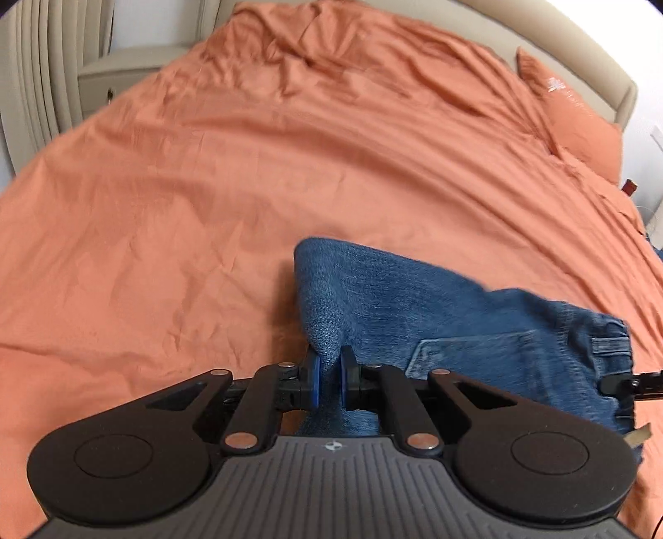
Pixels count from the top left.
the jeans at [447, 315] distance from lens: 19.7 cm
farther object (the bed at [207, 187] | the spot at [270, 28]): The spot at [270, 28]
deeper of the spot at [381, 171] and the spot at [111, 99]: The spot at [111, 99]
the spot at [526, 180] or the spot at [184, 144] nearer camera: The spot at [184, 144]
the spot at [214, 327] camera depth: 17.9 cm
